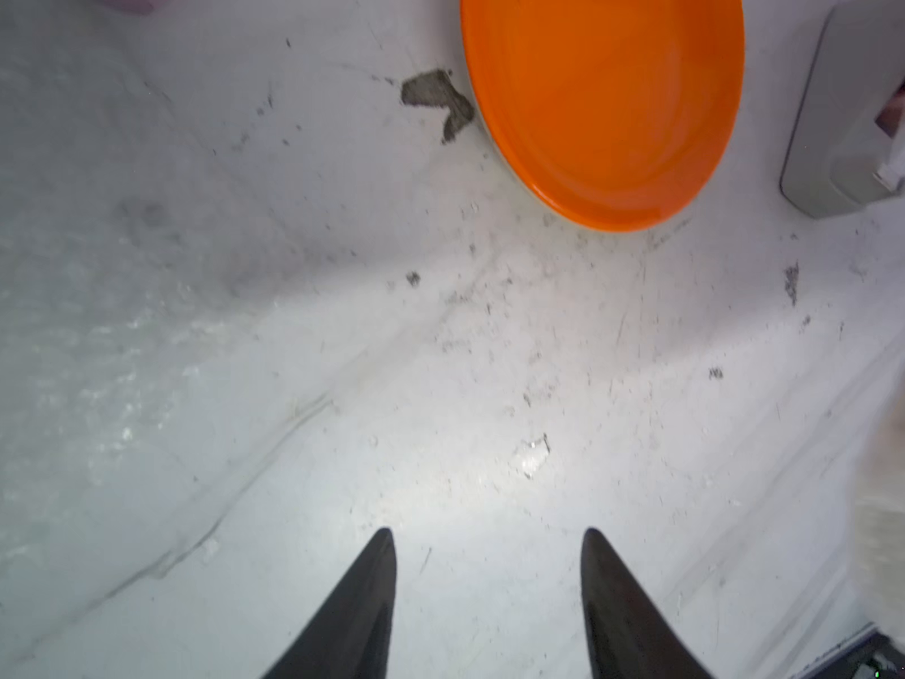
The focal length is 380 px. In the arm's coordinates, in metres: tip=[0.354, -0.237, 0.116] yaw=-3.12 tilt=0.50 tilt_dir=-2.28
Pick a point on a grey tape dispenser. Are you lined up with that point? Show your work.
Grey tape dispenser: at (840, 117)
Spot straight below the gripper: (429, 425)
Gap right in the picture ~ 0.240 m
Gap up in the picture ~ 0.156 m
Picture right, in the arm's axes = (cos(yaw), sin(yaw)) = (cos(-3.12), sin(-3.12)) = (-1.000, -0.022)
Picture up, in the arm's axes = (-sin(yaw), cos(yaw)) = (0.022, -1.000)
Move = gap right * picture right + gap up * picture up = 0.240 * (-1.000, -0.022) + 0.156 * (0.022, -1.000) = (-0.237, -0.161) m
Target = tip + move = (0.354, -0.237) + (-0.237, -0.161) = (0.117, -0.398) m
Length of the move = sqrt((-0.237)**2 + (-0.161)**2) = 0.287 m
Lined up (within 0.02 m)? 0.287 >= 0.02, so no
